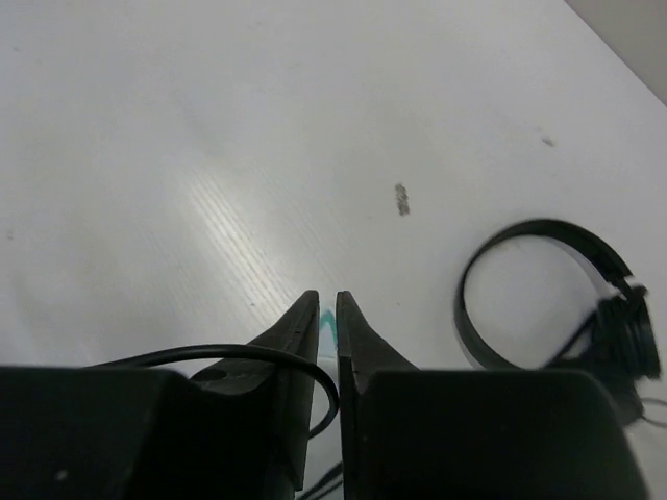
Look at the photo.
the headphones located at (x=621, y=356) left-right relation to gripper: Right
the headphones located at (x=621, y=356) ahead of fingertips along the gripper's pointing direction: 0.053 m
